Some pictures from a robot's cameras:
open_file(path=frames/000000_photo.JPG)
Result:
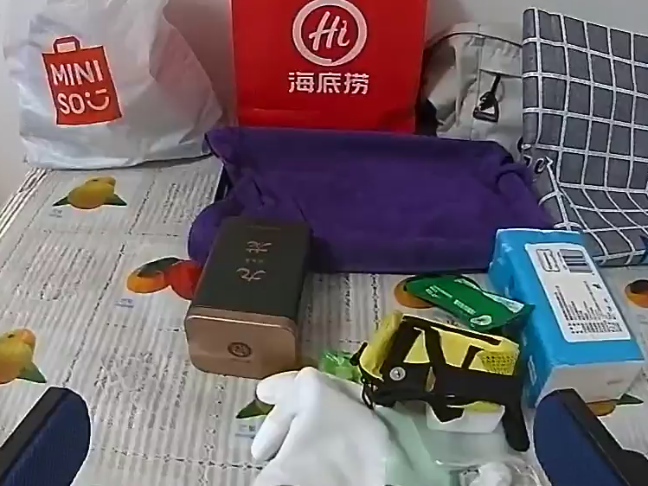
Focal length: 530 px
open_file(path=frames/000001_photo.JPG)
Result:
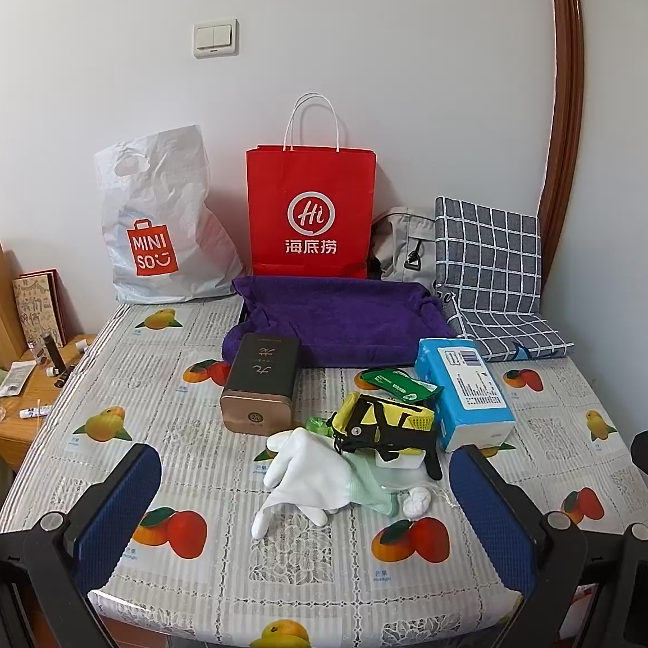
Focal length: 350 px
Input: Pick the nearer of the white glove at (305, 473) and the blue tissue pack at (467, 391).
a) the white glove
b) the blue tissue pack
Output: a
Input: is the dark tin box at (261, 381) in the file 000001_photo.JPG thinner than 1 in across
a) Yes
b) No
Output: b
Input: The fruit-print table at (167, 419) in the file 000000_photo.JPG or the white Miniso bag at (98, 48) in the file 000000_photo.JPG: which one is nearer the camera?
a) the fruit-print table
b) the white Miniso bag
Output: a
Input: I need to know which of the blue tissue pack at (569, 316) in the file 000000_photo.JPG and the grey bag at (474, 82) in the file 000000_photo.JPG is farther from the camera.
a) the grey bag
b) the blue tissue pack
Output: a
